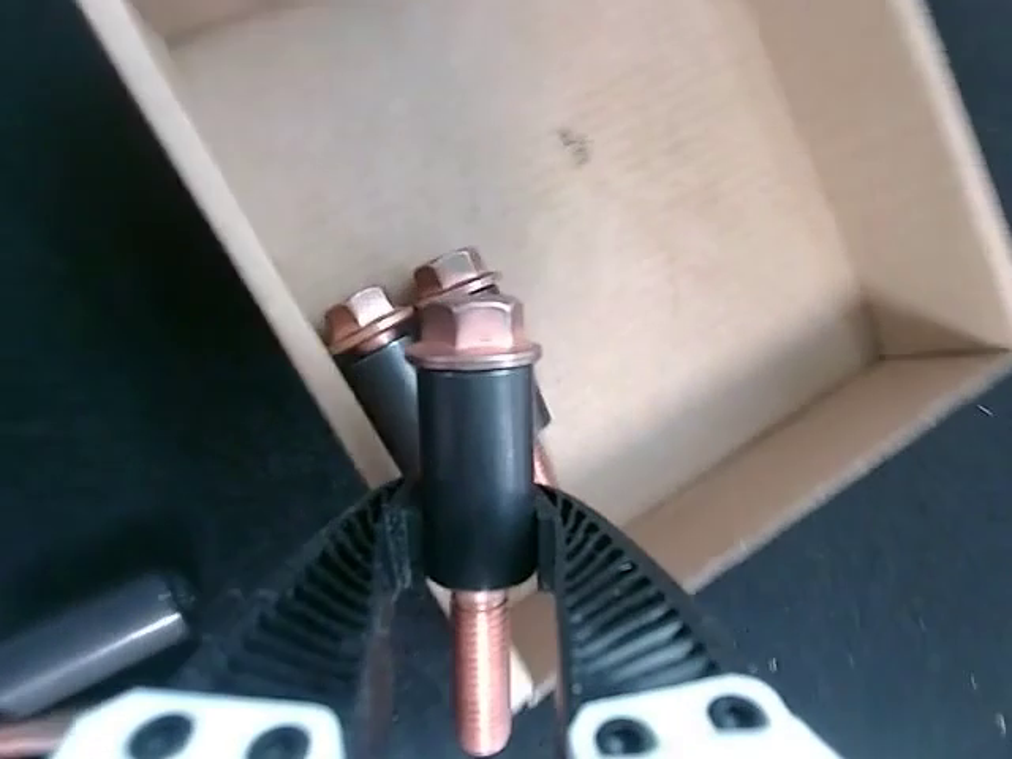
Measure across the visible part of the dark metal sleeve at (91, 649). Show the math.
Real size ≈ 1.6 cm
Opposite edges: (71, 609), (105, 677)
Size in pixels = √((105 - 71)² + (677 - 609)²) = 76 px
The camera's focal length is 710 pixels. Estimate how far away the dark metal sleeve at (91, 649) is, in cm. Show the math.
Depth = focal length · real size / size in pixels = 710 · 1.6 / 76 = 14.9 cm
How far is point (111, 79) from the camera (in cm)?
16.5
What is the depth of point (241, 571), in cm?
16.9
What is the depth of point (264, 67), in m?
0.172
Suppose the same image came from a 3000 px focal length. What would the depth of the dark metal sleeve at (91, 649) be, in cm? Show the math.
Depth = focal length · real size / size in pixels = 3000 · 1.6 / 76 = 63.2 cm
